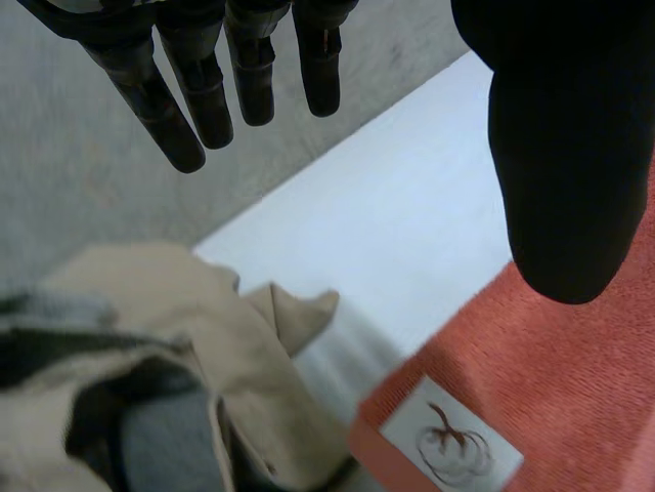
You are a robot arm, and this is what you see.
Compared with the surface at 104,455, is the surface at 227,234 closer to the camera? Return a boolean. False
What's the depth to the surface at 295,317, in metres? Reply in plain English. Depth: 0.334 m.
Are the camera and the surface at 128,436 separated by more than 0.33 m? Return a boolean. False
